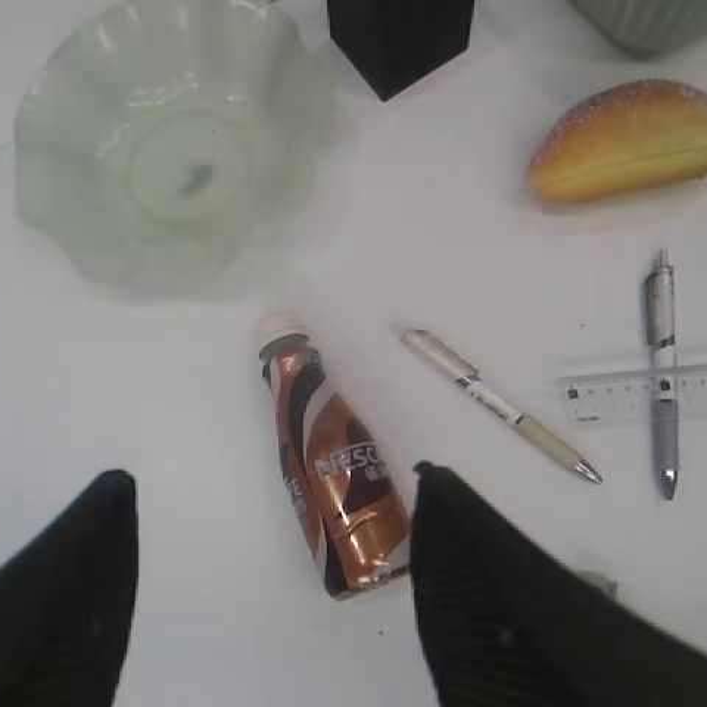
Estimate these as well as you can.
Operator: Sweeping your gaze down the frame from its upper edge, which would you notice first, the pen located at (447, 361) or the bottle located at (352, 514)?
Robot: the pen
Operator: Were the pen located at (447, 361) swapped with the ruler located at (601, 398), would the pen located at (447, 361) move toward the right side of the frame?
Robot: yes
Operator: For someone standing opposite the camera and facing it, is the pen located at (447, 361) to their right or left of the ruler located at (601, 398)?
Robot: right
